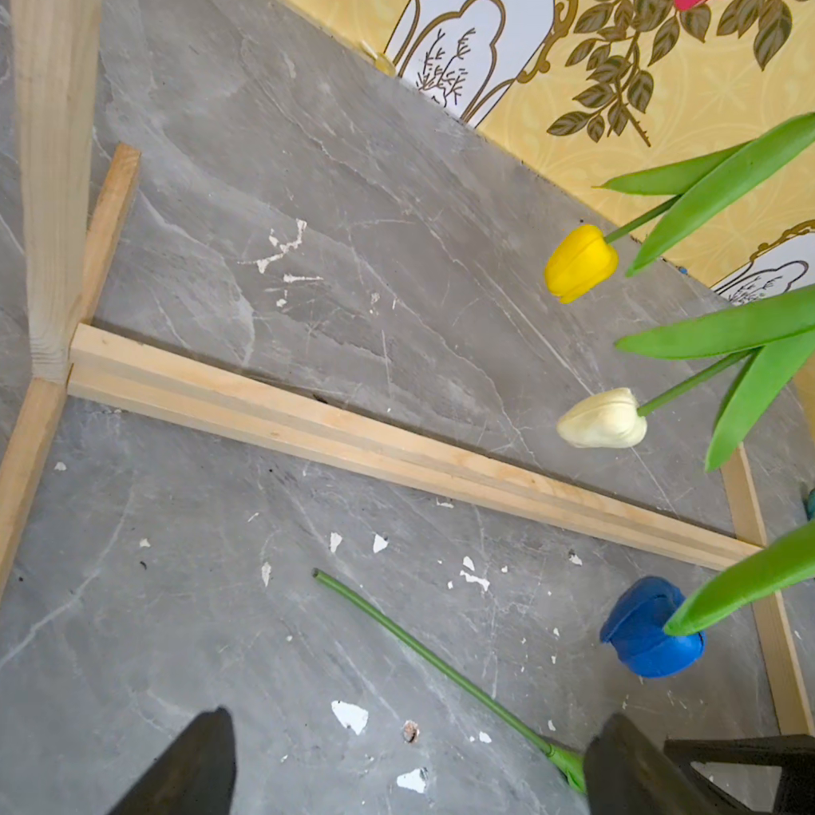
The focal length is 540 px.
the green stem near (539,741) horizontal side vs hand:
right
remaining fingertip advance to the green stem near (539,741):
0.148m
